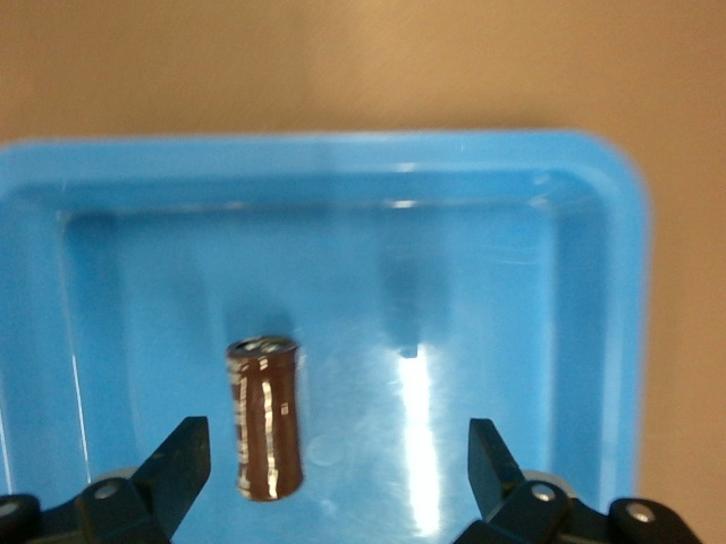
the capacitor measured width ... 2.5 centimetres
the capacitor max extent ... 6.5 centimetres
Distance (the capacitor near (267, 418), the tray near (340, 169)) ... 9.9 centimetres
